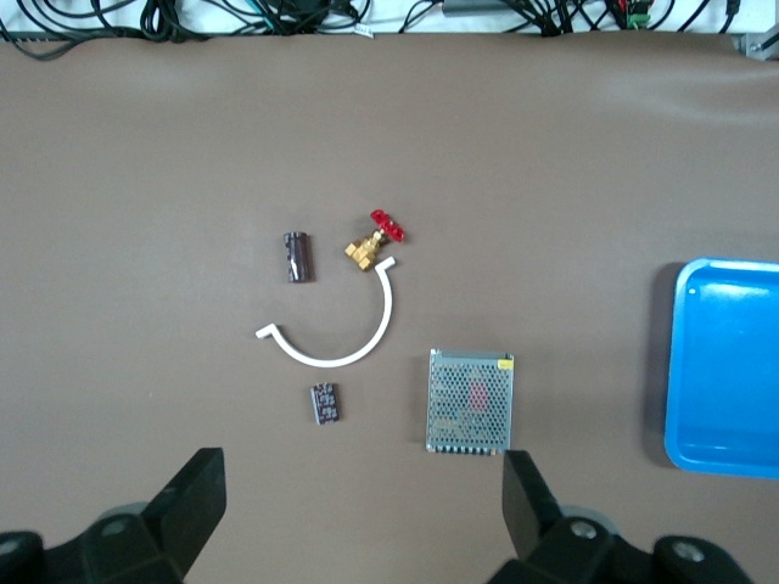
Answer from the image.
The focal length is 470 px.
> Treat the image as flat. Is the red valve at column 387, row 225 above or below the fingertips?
above
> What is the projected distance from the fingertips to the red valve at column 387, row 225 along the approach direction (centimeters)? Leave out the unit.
43.2
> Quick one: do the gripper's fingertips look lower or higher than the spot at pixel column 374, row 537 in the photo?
higher
